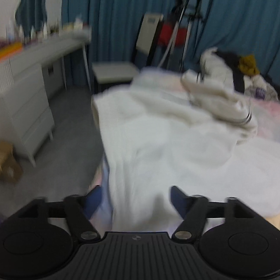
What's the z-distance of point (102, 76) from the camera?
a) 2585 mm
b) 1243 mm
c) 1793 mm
b
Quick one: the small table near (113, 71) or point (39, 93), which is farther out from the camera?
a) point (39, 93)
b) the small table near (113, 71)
b
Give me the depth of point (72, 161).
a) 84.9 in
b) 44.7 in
b
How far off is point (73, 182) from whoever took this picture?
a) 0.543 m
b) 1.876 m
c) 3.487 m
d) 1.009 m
d
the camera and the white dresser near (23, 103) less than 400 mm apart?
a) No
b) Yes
a
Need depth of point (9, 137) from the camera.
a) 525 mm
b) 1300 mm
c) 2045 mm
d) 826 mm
d
